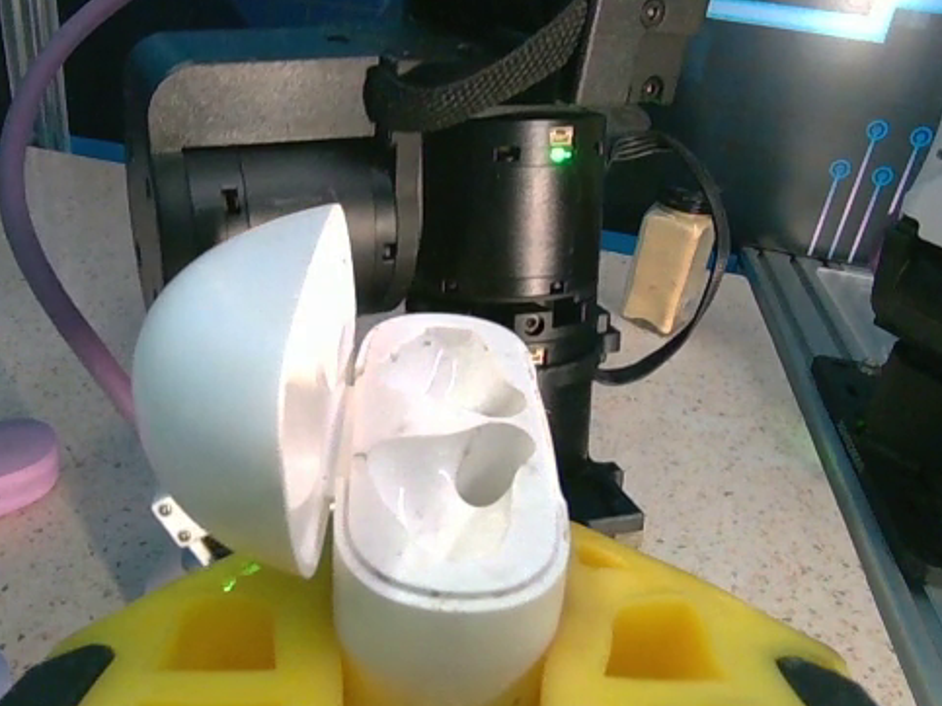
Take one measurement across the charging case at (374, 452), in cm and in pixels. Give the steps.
Physical span ≈ 4.4 cm
Edges: (206, 256), (545, 651)
Apparent span = √((545 − 206)² + (651 − 256)²) = 521 px
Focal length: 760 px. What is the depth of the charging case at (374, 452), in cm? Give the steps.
Depth = focal length × physical span ÷ apparent span = 760 × 4.4 ÷ 521 = 6.4 cm
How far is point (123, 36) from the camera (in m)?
0.760
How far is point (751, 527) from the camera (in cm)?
37.4
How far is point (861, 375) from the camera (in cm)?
50.7
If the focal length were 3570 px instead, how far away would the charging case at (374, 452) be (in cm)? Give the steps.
Depth = focal length × physical span ÷ apparent span = 3570 × 4.4 ÷ 521 = 30.1 cm
